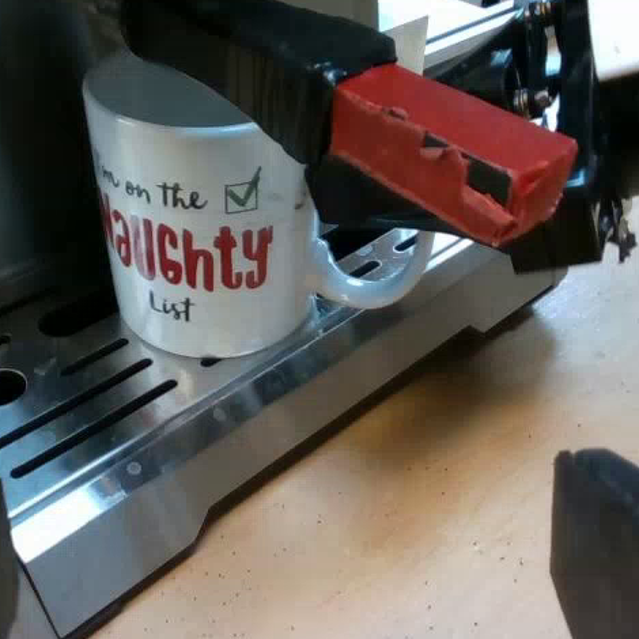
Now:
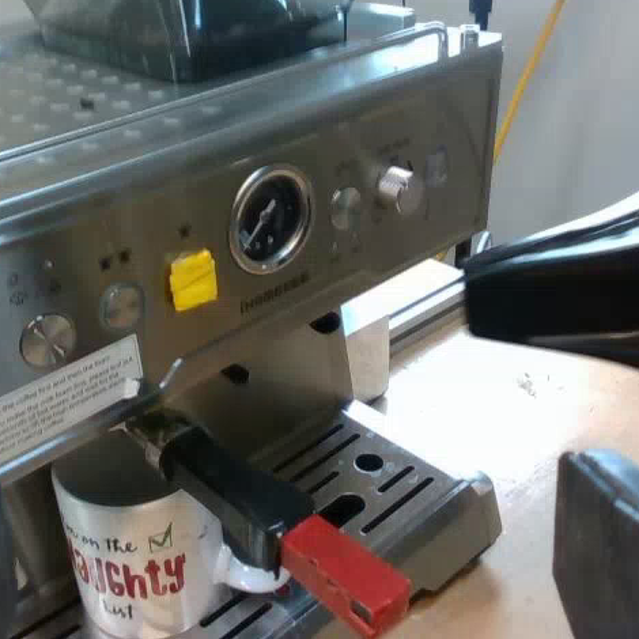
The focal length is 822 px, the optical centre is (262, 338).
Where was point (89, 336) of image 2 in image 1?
out of view
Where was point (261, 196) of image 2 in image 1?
out of view
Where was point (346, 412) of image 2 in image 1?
hidden
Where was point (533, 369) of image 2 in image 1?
hidden
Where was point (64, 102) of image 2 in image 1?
out of view
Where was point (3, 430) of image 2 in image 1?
out of view
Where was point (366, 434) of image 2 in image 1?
hidden
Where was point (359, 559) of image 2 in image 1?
[479, 112]
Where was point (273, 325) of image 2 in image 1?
out of view
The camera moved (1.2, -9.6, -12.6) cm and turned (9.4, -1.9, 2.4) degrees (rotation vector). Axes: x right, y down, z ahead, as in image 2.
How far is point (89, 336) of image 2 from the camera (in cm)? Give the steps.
In image 1: out of view, so can't triangulate
Estimated depth ≈ 28.5 cm
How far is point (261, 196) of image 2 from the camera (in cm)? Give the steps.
In image 1: out of view, so can't triangulate
Estimated depth ≈ 32.3 cm
